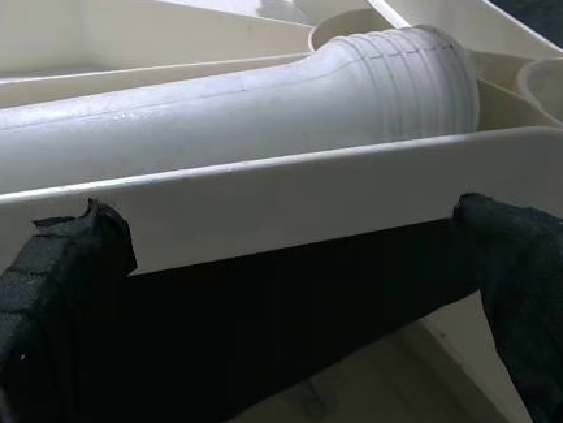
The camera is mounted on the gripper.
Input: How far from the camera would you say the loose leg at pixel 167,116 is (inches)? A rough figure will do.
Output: 5 inches.
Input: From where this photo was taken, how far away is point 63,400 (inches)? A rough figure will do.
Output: 3 inches.
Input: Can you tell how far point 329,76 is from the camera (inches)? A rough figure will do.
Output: 6 inches.
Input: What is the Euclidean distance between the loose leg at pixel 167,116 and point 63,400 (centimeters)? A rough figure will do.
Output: 8 centimeters.
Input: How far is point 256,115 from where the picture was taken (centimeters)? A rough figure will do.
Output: 14 centimeters.
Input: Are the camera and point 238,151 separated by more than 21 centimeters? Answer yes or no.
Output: No.
